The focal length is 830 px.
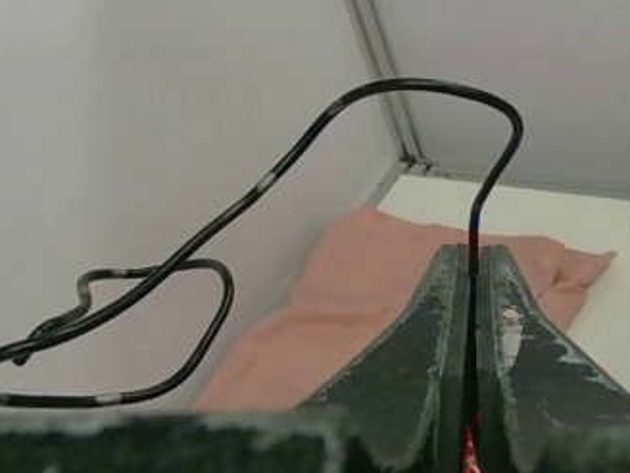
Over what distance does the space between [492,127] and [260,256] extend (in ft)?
1.142

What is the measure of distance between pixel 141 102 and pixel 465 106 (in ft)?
1.446

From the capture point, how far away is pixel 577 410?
7.6 centimetres

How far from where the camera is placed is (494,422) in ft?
0.245

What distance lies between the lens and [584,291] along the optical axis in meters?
0.839

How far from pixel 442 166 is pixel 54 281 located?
569 mm

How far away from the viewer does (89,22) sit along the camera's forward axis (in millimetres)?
765

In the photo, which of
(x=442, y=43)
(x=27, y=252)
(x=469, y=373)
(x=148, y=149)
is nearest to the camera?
(x=469, y=373)

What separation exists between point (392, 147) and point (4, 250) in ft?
1.845

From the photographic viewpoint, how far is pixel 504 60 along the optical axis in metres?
0.987

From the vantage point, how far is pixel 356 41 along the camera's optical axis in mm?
1061

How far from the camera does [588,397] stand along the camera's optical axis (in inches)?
3.10

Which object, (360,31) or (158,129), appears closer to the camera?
(158,129)

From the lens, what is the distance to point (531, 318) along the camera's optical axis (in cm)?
10.5

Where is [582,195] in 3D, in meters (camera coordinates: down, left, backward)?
(-0.050, -0.336, -1.007)

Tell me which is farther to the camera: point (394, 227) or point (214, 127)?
point (394, 227)

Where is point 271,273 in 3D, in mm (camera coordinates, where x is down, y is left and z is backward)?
(42, 45, -997)

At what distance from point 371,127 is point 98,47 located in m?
0.428

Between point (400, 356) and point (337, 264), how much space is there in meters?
0.891

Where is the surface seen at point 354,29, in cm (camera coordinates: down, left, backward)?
(-26.4, -5.1, -105.8)

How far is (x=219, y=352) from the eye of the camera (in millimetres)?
944

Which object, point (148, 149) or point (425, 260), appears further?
point (425, 260)

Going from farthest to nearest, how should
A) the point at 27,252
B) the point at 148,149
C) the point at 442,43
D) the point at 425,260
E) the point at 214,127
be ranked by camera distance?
the point at 442,43 → the point at 425,260 → the point at 214,127 → the point at 148,149 → the point at 27,252
